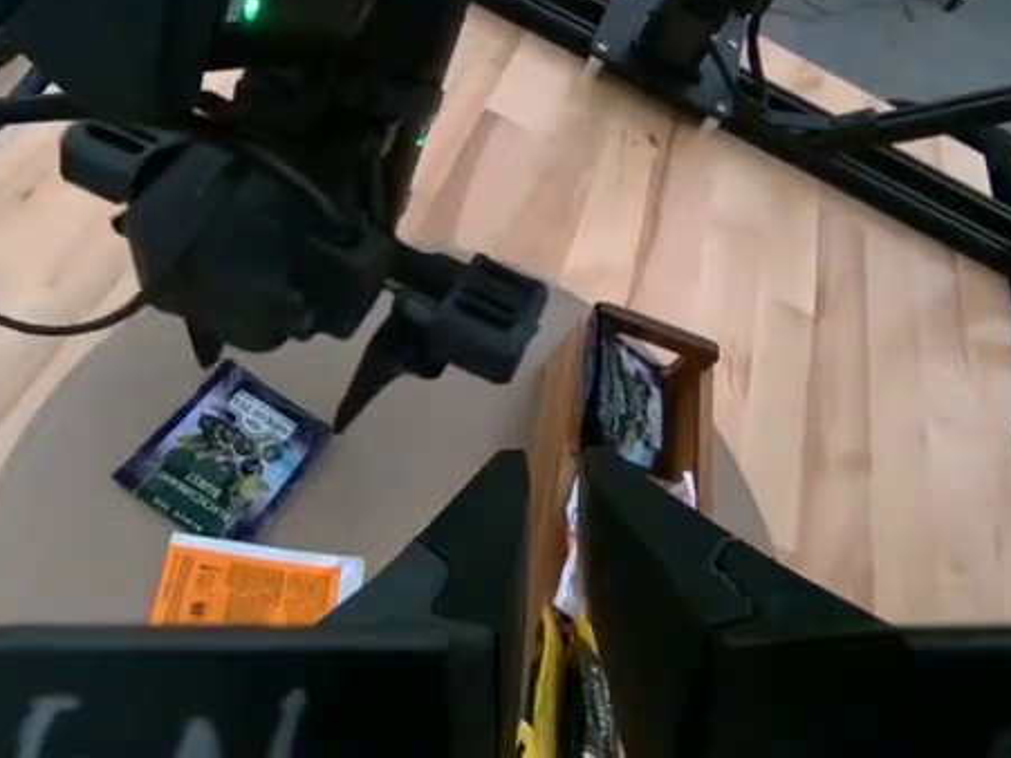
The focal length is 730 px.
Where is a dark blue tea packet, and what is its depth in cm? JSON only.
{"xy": [223, 463], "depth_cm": 32.3}
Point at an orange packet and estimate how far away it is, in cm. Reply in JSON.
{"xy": [232, 581], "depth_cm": 29.8}
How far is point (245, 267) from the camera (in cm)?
19.6
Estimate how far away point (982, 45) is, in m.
3.170
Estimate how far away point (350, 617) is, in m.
0.061
